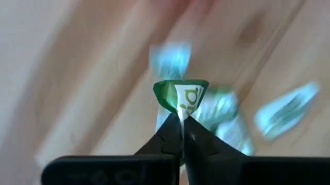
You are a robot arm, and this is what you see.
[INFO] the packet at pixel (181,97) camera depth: 9.6 cm
